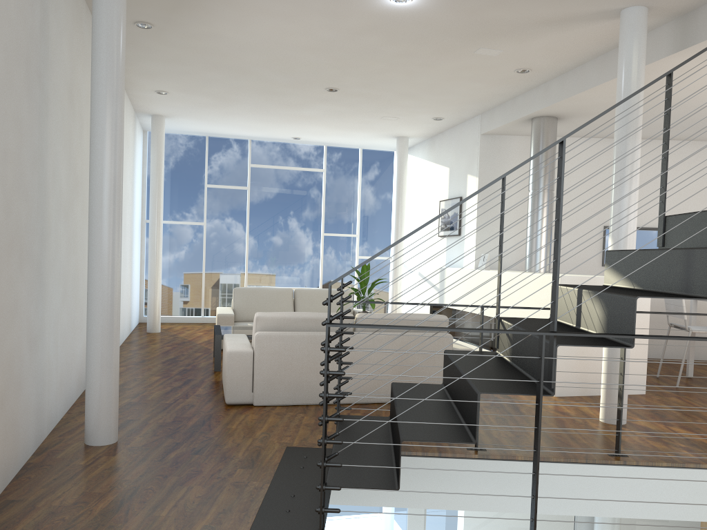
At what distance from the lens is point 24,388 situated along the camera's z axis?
8.40ft

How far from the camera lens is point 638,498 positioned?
2911 millimetres

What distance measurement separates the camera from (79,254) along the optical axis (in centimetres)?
367

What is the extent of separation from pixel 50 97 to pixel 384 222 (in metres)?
5.95

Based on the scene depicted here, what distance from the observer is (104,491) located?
2333mm

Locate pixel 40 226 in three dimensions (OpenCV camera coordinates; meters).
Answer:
(-1.41, -0.24, 2.75)

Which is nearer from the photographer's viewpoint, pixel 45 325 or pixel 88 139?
pixel 45 325

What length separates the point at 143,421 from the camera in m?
3.30

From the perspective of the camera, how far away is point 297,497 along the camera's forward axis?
2334mm

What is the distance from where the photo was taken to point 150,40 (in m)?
4.33

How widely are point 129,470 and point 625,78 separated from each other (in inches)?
130

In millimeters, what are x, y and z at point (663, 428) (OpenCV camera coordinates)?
(1782, 850, 3514)

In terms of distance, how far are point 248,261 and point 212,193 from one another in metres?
1.00

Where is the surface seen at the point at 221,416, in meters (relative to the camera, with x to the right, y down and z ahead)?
(-0.74, 0.76, 3.45)

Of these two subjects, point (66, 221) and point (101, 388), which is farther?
point (66, 221)

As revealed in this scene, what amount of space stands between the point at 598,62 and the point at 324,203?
4511mm

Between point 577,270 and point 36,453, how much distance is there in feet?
16.8

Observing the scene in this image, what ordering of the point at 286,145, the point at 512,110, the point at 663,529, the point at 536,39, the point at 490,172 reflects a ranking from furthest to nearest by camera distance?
the point at 286,145, the point at 490,172, the point at 512,110, the point at 536,39, the point at 663,529

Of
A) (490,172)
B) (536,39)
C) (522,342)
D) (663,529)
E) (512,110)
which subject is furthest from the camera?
(490,172)

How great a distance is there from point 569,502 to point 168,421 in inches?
82.1

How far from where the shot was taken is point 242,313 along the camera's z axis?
6.26 metres

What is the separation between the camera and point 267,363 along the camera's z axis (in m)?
3.69

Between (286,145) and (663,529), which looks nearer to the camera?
(663,529)
